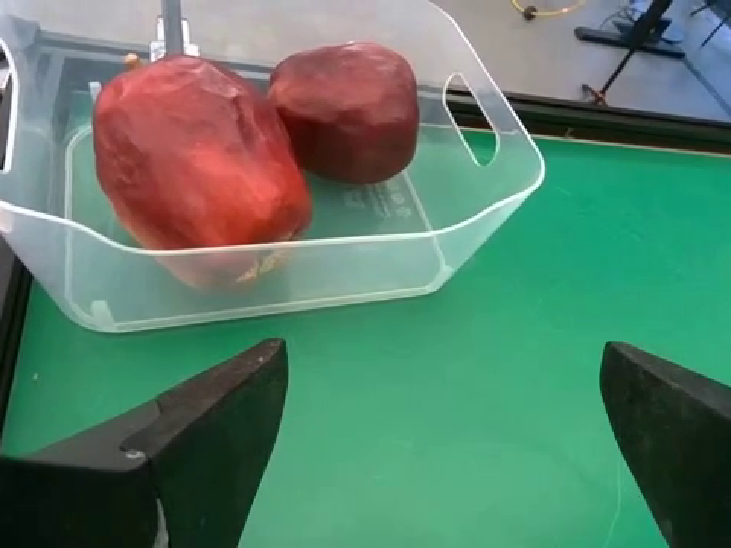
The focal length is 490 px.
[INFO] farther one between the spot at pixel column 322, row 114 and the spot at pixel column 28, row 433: The spot at pixel column 322, row 114.
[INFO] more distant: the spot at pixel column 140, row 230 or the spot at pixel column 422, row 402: The spot at pixel column 422, row 402.
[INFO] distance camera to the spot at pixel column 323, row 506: 18.2 centimetres.
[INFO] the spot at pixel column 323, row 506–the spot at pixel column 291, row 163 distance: 13.0 centimetres.
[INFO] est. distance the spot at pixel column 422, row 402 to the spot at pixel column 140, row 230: 13.4 centimetres.
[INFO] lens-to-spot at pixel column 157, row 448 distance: 6.5 centimetres.
